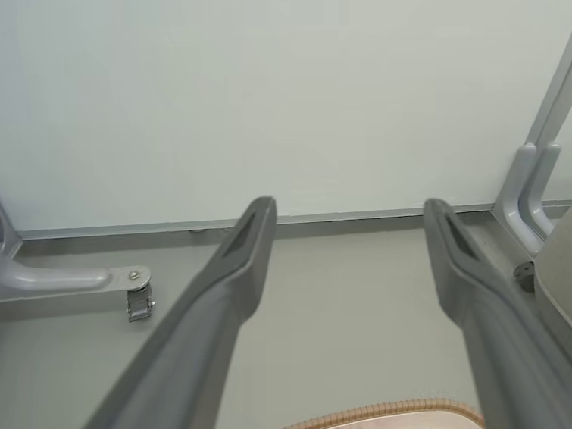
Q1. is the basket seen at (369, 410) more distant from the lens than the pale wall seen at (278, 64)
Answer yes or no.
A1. No.

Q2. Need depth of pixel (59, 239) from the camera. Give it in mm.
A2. About 762 mm from the camera.

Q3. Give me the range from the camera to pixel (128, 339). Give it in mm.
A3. About 620 mm.

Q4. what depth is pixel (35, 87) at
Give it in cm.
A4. About 52.7 cm from the camera.

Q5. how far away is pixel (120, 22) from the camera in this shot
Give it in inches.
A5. It's about 19.2 in away.

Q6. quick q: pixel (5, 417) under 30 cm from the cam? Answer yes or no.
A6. No.

